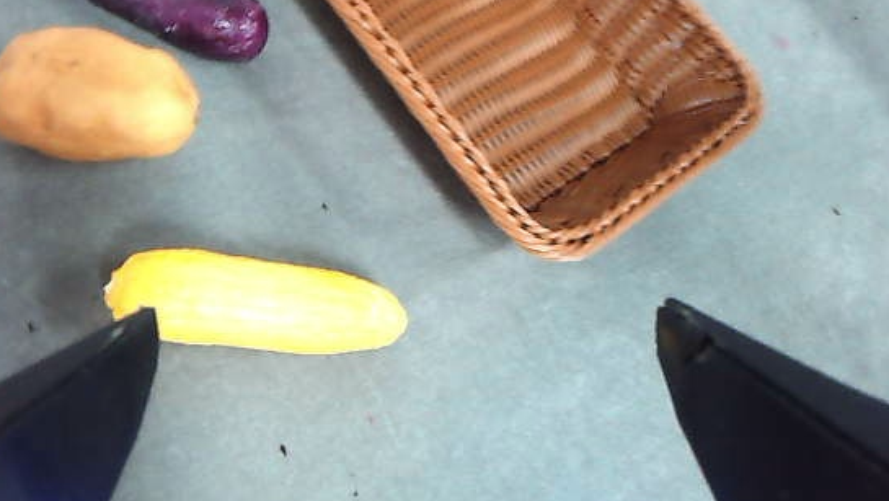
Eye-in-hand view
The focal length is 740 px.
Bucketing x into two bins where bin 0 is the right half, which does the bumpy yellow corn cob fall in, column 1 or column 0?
Column 1.
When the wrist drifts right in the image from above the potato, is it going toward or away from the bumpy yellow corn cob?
Toward.
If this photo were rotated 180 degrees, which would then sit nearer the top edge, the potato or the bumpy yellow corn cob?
The bumpy yellow corn cob.
